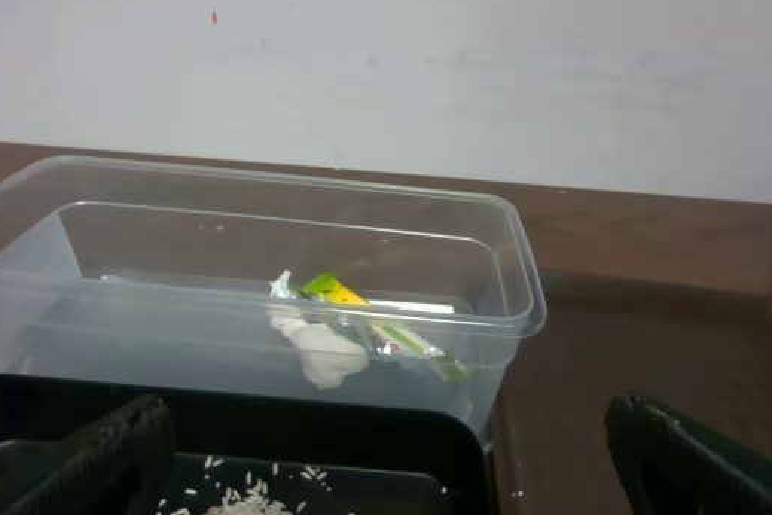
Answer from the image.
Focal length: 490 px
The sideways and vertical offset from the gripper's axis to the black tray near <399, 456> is 7 millimeters to the right and 142 millimeters down.
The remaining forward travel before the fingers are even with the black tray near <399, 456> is 113 millimeters.
